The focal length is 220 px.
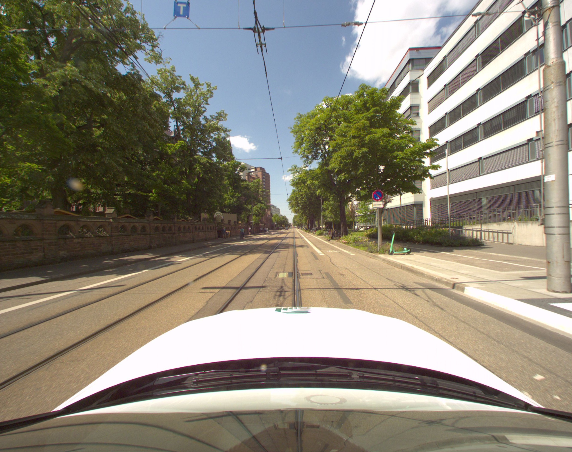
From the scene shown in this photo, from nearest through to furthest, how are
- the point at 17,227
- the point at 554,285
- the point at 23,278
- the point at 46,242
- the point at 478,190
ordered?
the point at 554,285 → the point at 23,278 → the point at 17,227 → the point at 46,242 → the point at 478,190

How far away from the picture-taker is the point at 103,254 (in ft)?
41.6

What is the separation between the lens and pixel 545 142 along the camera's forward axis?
14.5 ft

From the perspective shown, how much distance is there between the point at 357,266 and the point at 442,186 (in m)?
22.7

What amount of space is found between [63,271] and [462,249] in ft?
59.8

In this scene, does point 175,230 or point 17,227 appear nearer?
point 17,227

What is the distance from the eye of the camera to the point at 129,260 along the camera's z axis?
11802mm

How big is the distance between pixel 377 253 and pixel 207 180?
2413cm

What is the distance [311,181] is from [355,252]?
1056cm

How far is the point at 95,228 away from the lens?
12.4 meters

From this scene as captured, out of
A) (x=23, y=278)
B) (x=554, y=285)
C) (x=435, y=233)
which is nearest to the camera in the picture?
(x=554, y=285)

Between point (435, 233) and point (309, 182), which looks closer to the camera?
point (435, 233)

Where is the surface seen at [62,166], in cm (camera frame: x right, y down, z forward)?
(-1485, -393, 1471)

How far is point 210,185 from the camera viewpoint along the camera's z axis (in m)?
28.5

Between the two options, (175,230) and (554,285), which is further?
(175,230)

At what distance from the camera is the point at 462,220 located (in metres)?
18.5

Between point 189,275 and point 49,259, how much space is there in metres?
7.61

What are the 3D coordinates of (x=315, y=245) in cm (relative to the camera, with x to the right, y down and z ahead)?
(253, 167, 1898)

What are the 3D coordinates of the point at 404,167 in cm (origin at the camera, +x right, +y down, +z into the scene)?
(649, -314, 1181)

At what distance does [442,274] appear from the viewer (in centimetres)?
628

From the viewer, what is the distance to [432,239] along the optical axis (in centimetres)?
1431

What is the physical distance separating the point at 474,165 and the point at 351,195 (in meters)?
12.1

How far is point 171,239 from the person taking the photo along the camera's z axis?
19.7 metres
